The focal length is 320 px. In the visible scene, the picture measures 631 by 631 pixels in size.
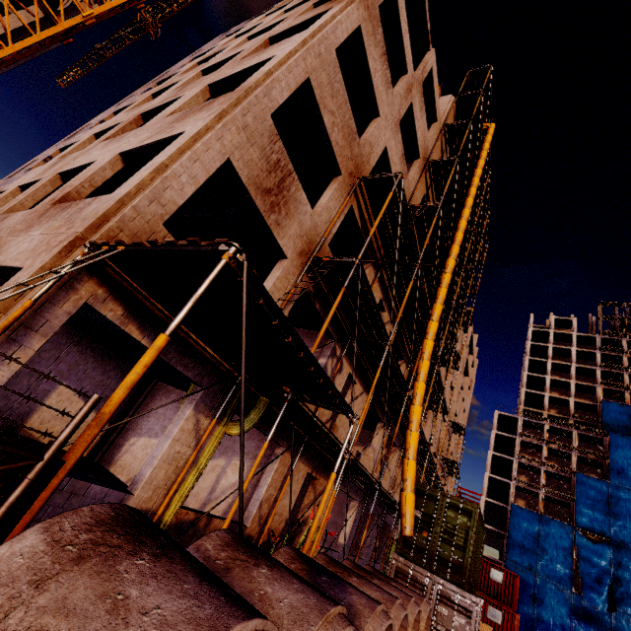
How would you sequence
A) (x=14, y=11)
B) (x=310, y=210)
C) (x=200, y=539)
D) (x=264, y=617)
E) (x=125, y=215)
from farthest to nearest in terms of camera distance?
(x=14, y=11)
(x=310, y=210)
(x=125, y=215)
(x=200, y=539)
(x=264, y=617)

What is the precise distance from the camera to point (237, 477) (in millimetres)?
10016

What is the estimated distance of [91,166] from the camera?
842 cm

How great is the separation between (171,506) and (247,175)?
23.8ft

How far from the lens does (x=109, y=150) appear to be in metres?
8.95

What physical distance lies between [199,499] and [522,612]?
58.1 metres

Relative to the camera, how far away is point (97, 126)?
16016 millimetres

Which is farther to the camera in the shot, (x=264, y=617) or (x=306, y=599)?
(x=306, y=599)

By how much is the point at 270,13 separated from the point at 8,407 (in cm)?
2713

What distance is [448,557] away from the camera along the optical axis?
11.0 metres

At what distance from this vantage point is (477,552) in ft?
41.5

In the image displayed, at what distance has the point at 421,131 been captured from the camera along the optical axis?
1670 cm

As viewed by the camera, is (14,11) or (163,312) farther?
(14,11)

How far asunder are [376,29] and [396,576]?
17.9 metres

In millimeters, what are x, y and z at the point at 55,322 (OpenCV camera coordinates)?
(-3702, 105, 4496)

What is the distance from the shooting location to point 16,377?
1032cm

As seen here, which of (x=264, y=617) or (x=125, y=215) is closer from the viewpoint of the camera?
(x=264, y=617)

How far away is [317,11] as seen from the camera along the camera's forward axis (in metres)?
11.1

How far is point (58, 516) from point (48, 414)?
12.7 metres

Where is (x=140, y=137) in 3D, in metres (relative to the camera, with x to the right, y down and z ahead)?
(-4.61, -4.68, 8.30)

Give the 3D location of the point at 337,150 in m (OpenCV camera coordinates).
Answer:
(0.71, -5.30, 10.12)

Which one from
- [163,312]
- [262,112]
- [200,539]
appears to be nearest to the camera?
[200,539]

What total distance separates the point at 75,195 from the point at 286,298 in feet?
18.2
